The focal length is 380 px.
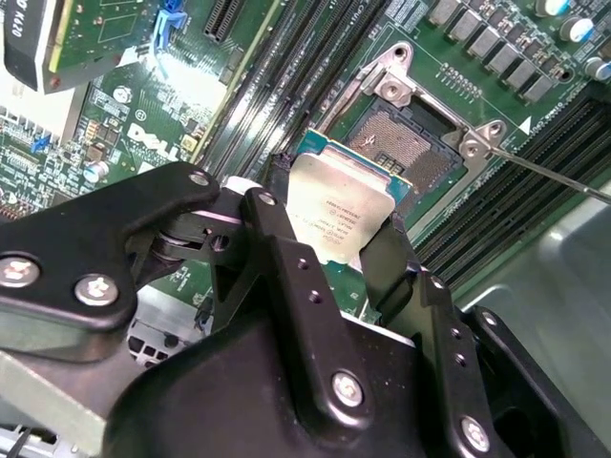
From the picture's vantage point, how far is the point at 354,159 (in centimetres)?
14.4

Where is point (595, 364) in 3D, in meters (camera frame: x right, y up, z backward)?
(0.116, -0.055, -0.149)

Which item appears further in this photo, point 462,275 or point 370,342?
point 462,275

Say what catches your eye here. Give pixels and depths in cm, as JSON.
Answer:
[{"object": "thin metal locking lever", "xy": [554, 176], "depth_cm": 13.5}, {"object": "cpu", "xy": [337, 205], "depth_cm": 14.5}]

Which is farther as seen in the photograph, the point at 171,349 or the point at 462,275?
the point at 171,349

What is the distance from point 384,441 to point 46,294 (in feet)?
0.195

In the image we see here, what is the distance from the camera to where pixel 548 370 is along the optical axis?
0.163 meters

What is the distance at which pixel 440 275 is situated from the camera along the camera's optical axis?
0.701ft

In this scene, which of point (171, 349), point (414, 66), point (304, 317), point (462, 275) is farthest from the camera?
point (171, 349)

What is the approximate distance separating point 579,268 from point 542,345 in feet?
0.134

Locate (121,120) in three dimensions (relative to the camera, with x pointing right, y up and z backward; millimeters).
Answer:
(-87, 51, -179)

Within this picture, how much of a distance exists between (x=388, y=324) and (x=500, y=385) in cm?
3.5

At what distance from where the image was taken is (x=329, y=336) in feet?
0.227

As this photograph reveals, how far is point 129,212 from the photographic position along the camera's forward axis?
8.0 cm

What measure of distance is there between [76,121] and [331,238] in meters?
0.133

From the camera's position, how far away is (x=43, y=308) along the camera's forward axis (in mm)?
54

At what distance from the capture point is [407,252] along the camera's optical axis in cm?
13.1

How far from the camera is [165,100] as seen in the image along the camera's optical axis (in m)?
0.172
